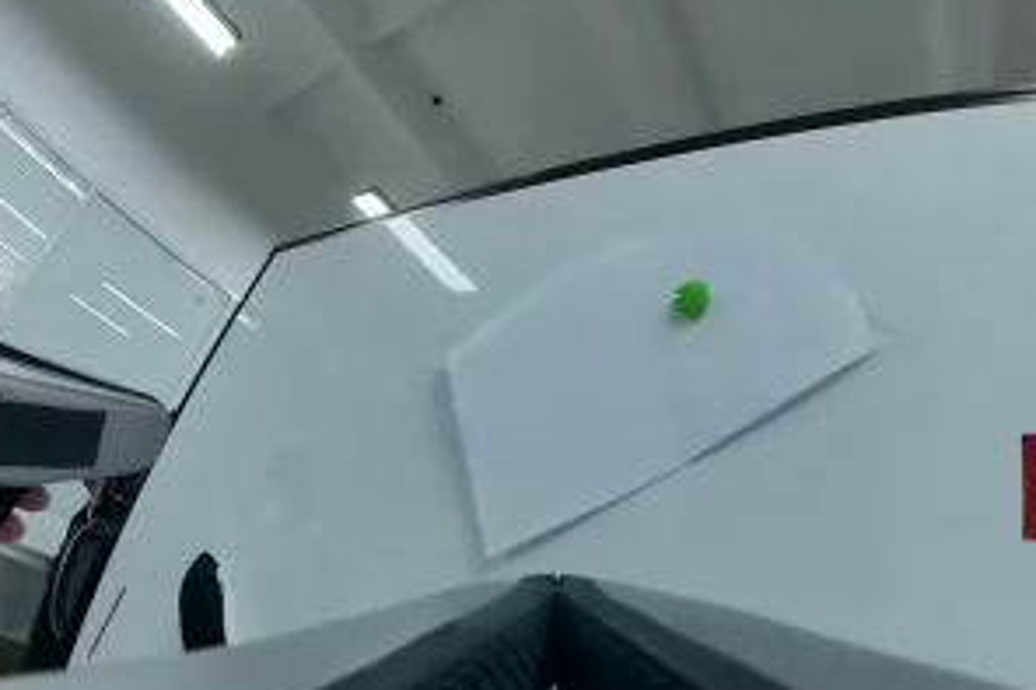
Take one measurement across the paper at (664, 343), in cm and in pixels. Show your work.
Physical span ~ 31.3 cm
Endpoints: (460, 457), (815, 260)
Span in the image = sqrt((815 - 460)**2 + (457 - 260)**2) = 406 px
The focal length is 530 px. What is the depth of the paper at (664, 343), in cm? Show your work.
Distance from the camera = focal length * physical span / span in the image = 530 * 31.3 / 406 = 40.9 cm
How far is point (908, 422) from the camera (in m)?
0.27
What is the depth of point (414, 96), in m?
3.31
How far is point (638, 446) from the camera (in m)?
0.35
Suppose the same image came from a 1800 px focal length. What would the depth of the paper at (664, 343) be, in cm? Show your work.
Distance from the camera = focal length * physical span / span in the image = 1800 * 31.3 / 406 = 138.8 cm
